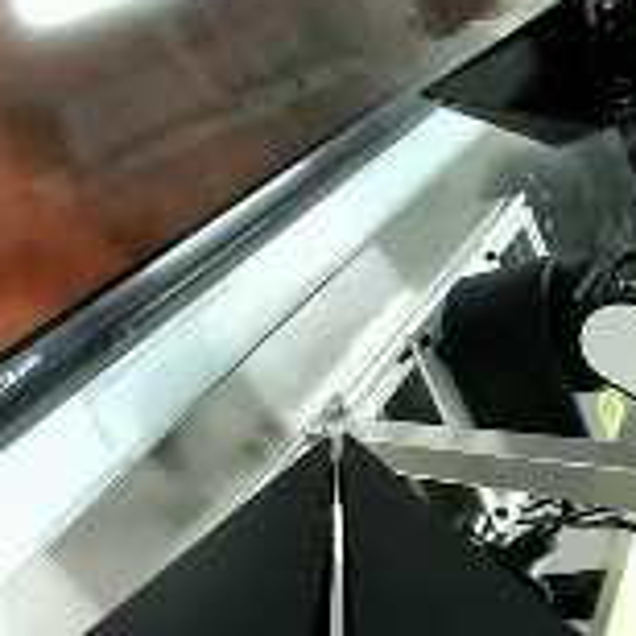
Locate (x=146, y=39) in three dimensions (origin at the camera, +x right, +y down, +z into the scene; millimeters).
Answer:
(-83, -135, 481)

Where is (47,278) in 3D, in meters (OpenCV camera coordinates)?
(-0.110, -0.016, 0.406)

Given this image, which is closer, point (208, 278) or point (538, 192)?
point (208, 278)

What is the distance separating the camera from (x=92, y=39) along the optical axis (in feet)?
1.479

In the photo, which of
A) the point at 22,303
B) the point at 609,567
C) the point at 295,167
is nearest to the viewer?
the point at 22,303

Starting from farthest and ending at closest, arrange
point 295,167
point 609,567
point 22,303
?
1. point 609,567
2. point 295,167
3. point 22,303

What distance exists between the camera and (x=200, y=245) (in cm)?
48.8

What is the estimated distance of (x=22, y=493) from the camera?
378 mm

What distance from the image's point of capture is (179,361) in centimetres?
46.1

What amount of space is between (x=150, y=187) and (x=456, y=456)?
0.187m

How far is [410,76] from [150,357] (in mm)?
353

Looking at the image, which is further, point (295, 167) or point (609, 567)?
point (609, 567)

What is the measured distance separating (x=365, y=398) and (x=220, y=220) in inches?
5.08

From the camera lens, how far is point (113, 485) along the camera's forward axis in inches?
16.33

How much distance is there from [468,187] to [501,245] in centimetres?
5.1

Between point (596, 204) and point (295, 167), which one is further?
point (596, 204)

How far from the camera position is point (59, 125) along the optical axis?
426mm

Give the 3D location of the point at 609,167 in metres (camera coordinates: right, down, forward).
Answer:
(0.312, -0.162, 1.059)

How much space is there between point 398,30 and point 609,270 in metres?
0.230

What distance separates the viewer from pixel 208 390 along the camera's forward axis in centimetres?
47.3

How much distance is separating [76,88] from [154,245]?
7.8cm

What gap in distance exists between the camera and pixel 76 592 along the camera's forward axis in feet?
1.278

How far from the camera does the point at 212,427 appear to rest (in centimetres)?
47.1
